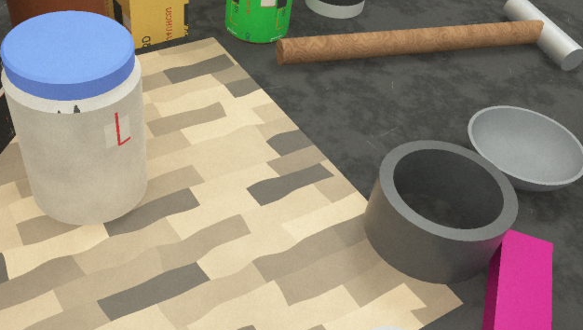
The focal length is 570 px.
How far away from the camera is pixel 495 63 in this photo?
0.619 metres

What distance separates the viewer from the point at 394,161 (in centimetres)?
41.4

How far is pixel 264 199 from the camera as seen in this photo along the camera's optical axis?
0.435m

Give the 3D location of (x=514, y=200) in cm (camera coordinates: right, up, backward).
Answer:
(15.1, -2.5, -40.1)

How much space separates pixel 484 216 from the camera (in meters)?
0.429

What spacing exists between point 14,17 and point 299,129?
0.249 meters

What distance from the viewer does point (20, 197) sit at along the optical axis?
0.404 metres

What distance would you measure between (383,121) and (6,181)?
1.042 feet

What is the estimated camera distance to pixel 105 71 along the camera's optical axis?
1.050ft

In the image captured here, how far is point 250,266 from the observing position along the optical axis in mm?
390

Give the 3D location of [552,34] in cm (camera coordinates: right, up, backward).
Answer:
(27.4, 13.7, -63.0)

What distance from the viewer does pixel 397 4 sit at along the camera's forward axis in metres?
0.686

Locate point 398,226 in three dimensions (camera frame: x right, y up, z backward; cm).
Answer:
(7.0, -4.1, -38.4)

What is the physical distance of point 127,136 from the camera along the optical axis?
358mm
